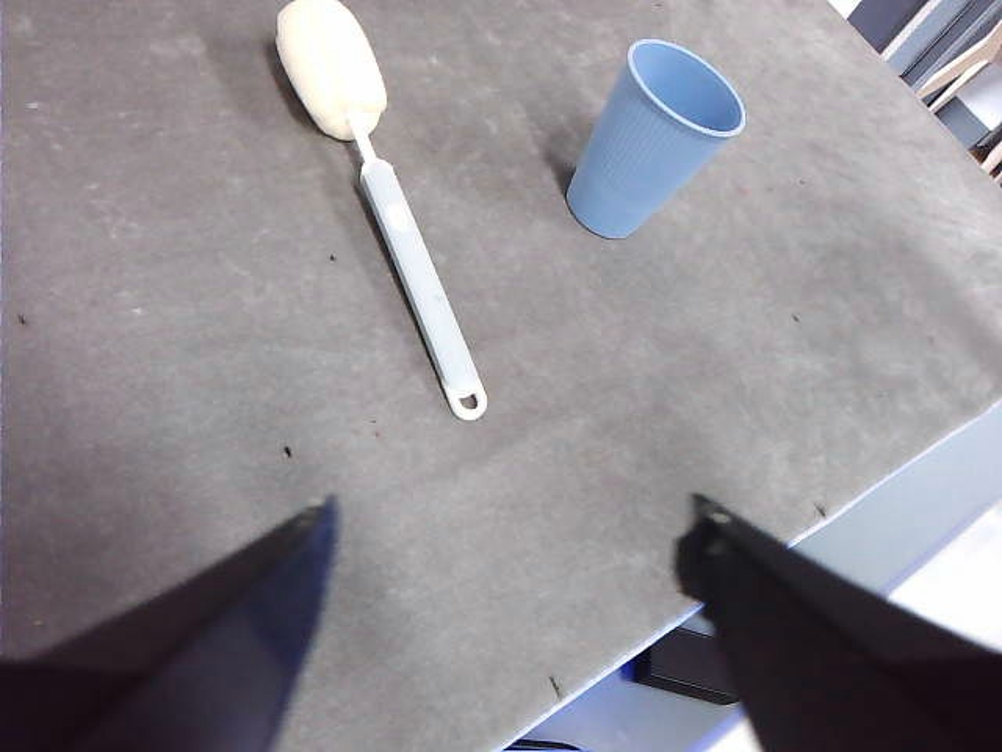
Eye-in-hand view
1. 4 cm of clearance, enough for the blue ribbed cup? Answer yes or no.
No.
